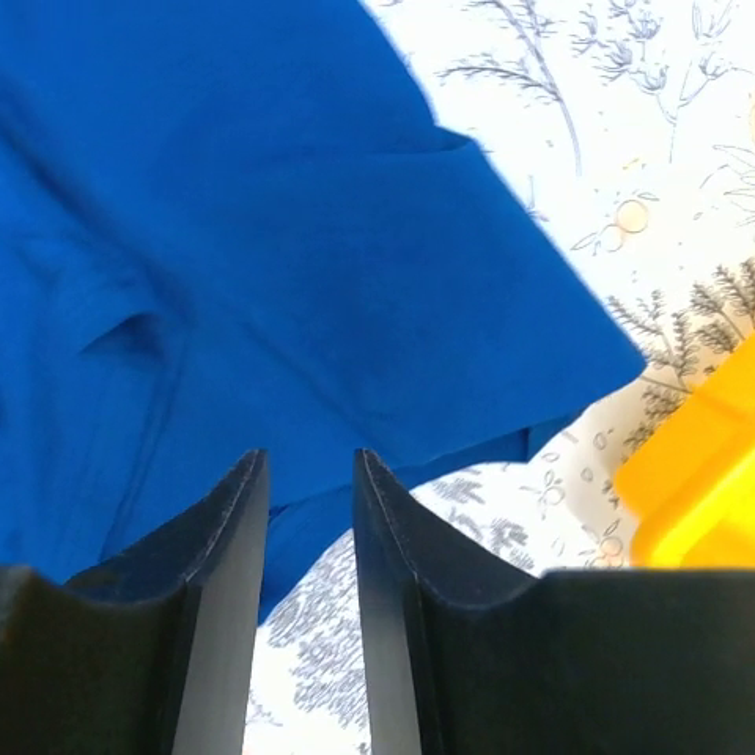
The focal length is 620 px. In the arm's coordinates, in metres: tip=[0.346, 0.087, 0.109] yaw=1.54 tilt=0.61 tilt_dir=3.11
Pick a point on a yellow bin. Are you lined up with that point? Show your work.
Yellow bin: pixel (721, 486)
Going straight down, the gripper lands at: (312, 376)
Error right in the picture ≈ 0.126 m
Error up in the picture ≈ -0.022 m
Picture right, in the arm's axes = (cos(yaw), sin(yaw)) = (cos(1.54), sin(1.54)) = (0.031, 1.000)
Picture up, in the arm's axes = (-sin(yaw), cos(yaw)) = (-1.000, 0.031)
Move = error right · picture right + error up · picture up = 0.126 · (0.031, 1.000) + (-0.022) · (-1.000, 0.031) = (0.026, 0.125) m
New position = tip + move = (0.346, 0.087) + (0.026, 0.125) = (0.372, 0.212) m
Length of the move = √(0.026² + 0.125²) = 0.128 m
Lined up (within 0.02 m)? 0.128 ≥ 0.02, so no
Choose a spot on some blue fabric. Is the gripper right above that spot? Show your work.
Blue fabric: pixel (243, 252)
Going straight down, the gripper lands at: (312, 376)
Error right in the picture ≈ -0.024 m
Error up in the picture ≈ 0.045 m
Picture right, in the arm's axes = (cos(yaw), sin(yaw)) = (cos(1.54), sin(1.54)) = (0.031, 1.000)
Picture up, in the arm's axes = (-sin(yaw), cos(yaw)) = (-1.000, 0.031)
Move = error right · picture right + error up · picture up = -0.024 · (0.031, 1.000) + 0.045 · (-1.000, 0.031) = (-0.046, -0.023) m
New position = tip + move = (0.346, 0.087) + (-0.046, -0.023) = (0.300, 0.064) m
Length of the move = √((-0.046)² + (-0.023)²) = 0.051 m
Lined up (within 0.02 m)? 0.051 ≥ 0.02, so no
